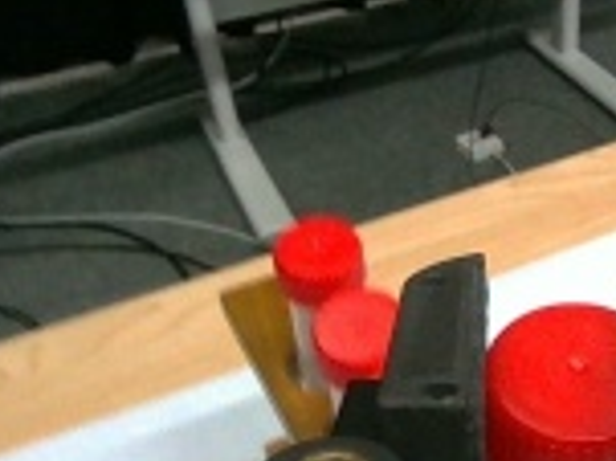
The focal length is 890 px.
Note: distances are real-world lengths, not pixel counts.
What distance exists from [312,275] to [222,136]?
1.607 m

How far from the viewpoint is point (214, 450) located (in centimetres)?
34.2

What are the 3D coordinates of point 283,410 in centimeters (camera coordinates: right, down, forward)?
(-0.6, 5.0, 25.2)

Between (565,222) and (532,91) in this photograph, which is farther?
(532,91)

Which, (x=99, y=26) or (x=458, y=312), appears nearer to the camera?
(x=458, y=312)

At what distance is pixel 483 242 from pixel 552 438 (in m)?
0.381

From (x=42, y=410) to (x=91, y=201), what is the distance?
4.451 ft

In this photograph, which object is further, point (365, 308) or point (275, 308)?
point (275, 308)

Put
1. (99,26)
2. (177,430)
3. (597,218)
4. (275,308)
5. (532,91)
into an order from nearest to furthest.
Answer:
(275,308)
(177,430)
(597,218)
(532,91)
(99,26)

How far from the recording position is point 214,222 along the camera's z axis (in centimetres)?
161.7

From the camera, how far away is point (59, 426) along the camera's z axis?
397 millimetres

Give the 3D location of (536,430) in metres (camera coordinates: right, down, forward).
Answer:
(0.022, 0.019, 0.081)

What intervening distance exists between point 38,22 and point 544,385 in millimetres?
2117

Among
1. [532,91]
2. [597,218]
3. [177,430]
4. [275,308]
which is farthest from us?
[532,91]

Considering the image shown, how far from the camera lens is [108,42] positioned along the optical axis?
213.6 centimetres

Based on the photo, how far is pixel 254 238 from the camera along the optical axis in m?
1.554

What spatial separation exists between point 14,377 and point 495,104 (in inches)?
59.81

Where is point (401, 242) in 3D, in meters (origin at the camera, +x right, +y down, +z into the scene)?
(0.050, 0.007, 0.466)

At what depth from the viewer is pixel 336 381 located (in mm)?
186

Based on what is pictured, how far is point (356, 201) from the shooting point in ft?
5.234

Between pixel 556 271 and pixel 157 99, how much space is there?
1671 millimetres

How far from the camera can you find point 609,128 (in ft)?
5.478

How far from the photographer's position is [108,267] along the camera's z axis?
1559 millimetres
